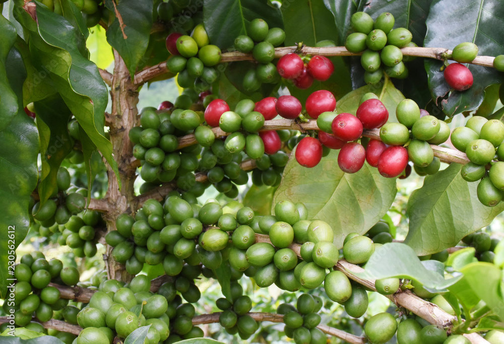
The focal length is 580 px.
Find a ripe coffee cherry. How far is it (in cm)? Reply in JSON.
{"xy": [372, 114], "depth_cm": 26.5}
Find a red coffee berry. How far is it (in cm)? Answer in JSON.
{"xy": [347, 127], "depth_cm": 25.9}
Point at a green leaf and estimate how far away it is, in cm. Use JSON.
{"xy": [338, 195], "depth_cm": 31.5}
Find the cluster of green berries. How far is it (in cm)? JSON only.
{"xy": [260, 53], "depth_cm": 30.6}
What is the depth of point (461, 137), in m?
0.252
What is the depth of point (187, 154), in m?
0.338
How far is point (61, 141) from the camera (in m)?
0.301
